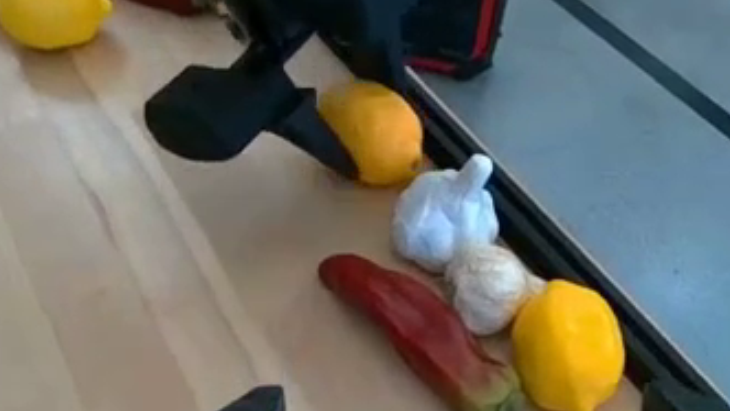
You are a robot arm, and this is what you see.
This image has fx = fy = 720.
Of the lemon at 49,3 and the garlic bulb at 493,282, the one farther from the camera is the lemon.
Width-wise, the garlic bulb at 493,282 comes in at 43 millimetres.
